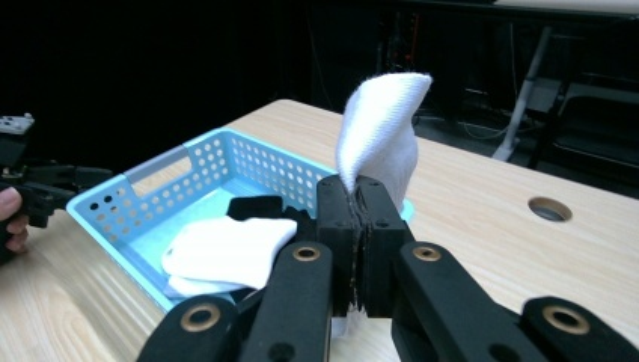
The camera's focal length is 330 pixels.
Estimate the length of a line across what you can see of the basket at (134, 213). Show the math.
Real span ≈ 21.0 cm
Edges: (113, 259), (283, 149)
Apparent span = √((283 - 113)² + (259 - 149)²) = 202 px
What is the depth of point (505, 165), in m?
0.503
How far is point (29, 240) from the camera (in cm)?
40.9
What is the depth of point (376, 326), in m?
0.302
